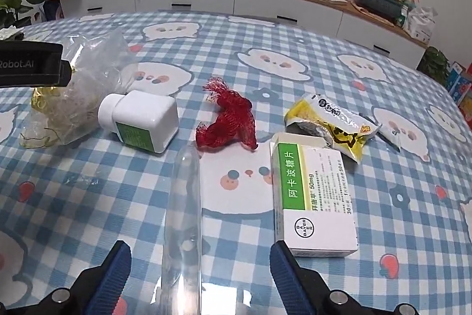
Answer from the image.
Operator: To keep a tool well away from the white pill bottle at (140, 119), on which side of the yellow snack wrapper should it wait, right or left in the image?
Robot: Right
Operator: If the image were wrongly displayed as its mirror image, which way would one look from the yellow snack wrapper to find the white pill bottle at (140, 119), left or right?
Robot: Right
